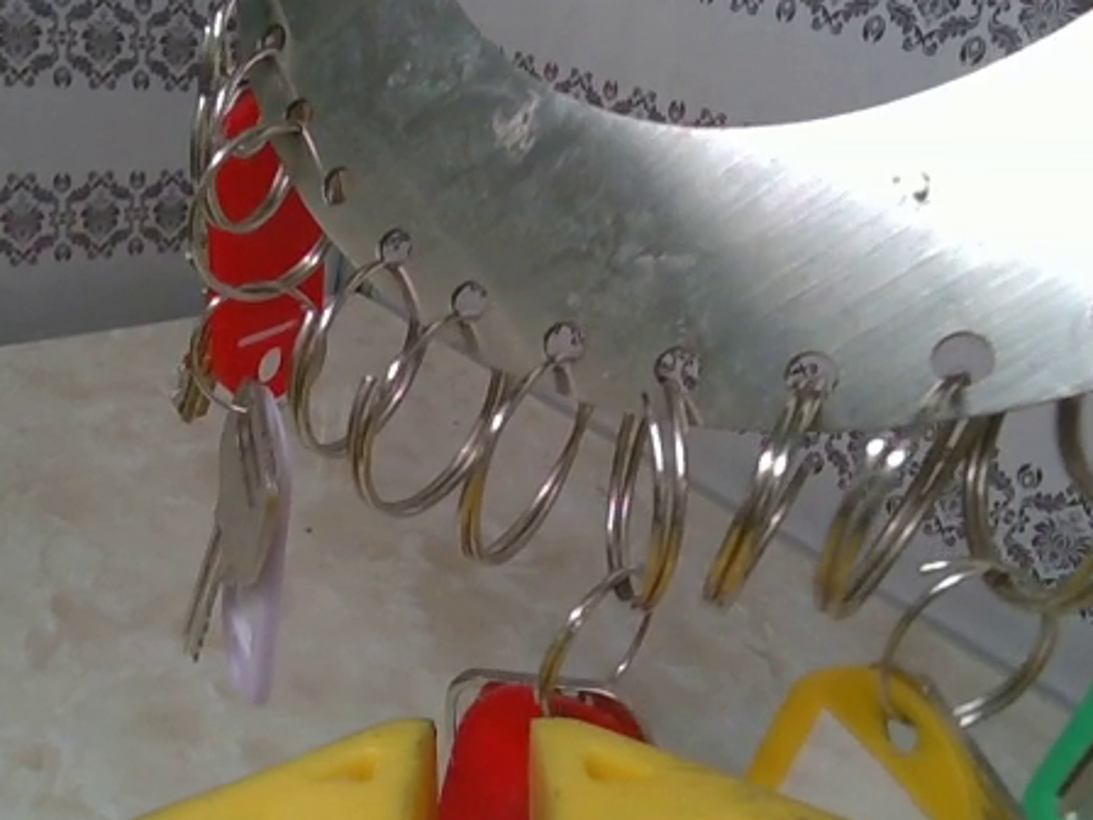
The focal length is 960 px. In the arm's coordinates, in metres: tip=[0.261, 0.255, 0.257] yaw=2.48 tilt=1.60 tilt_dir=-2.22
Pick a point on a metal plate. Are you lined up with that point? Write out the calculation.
Metal plate: pixel (677, 223)
Going straight down, the gripper lands: below the image
Gap right in the image: about 0.008 m
Gap up in the image: about 0.014 m
Image right, in the arm's axes = (cos(yaw), sin(yaw)) = (cos(2.48), sin(2.48)) = (-0.789, 0.614)
Image up, in the arm's axes = (-sin(yaw), cos(yaw)) = (-0.614, -0.789)
Move = gap right * image right + gap up * image up = 0.008 * (-0.789, 0.614) + 0.014 * (-0.614, -0.789) = (-0.015, -0.006) m
Goal = tip + move = (0.261, 0.255) + (-0.015, -0.006) = (0.246, 0.249) m
Distance to move = sqrt((-0.015)^2 + (-0.006)^2) = 0.016 m
Lined up (within 0.02 m)? 0.016 < 0.02, so yes
